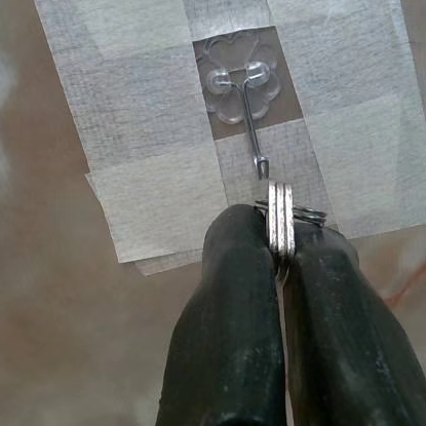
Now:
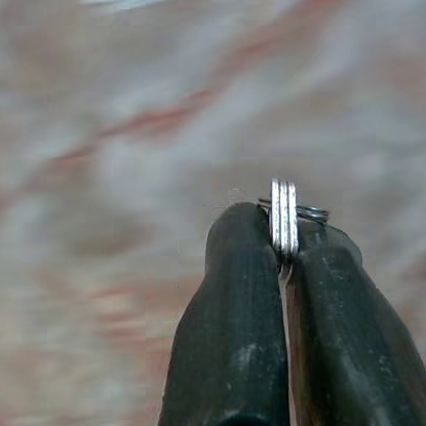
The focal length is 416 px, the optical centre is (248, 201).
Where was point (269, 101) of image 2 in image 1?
hidden
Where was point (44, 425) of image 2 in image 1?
out of view
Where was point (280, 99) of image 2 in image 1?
hidden
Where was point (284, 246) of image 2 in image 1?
moved
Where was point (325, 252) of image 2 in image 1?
on the gripper
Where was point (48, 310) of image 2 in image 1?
out of view
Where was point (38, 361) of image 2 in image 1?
out of view
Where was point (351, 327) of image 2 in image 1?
on the gripper
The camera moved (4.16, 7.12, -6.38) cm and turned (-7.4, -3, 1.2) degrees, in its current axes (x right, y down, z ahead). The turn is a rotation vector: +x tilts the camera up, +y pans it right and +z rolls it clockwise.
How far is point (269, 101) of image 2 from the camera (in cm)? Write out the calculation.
Same point in image 1: hidden, so can't triangulate
Estimated depth ~ 20.8 cm
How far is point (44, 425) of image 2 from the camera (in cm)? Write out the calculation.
Same point in image 1: out of view, so can't triangulate
Estimated depth ~ 29.3 cm
